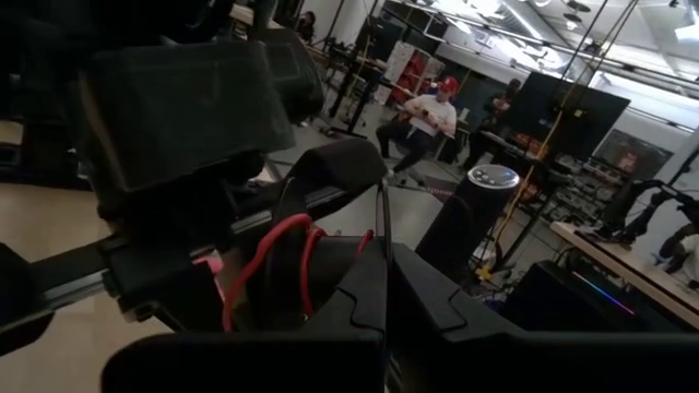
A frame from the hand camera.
farther from viewpoint the surface at (x=488, y=174) vs the surface at (x=389, y=28): surface at (x=389, y=28)
estimated depth of the surface at (x=435, y=193) (metres): 4.1
distance from camera to the surface at (x=639, y=218) (metres): 2.4
